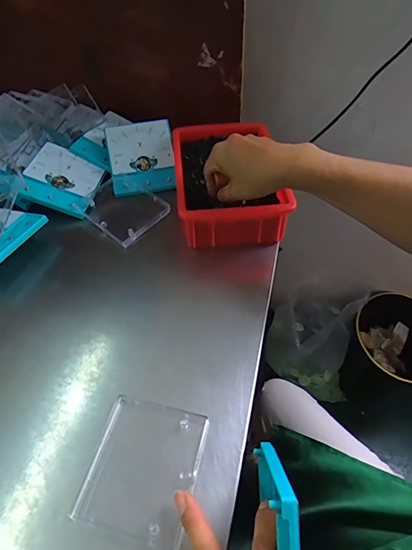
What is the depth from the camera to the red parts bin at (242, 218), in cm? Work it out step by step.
Edge pixels: (234, 123), (234, 246)
Physical size across the line of sight ≈ 16.3 cm
Size in the image = 246 − 123 = 123 px
Focal length ≈ 380 px
Distance = focal length × physical size ÷ size in the image = 380 × 16.3 ÷ 123 = 50.4 cm
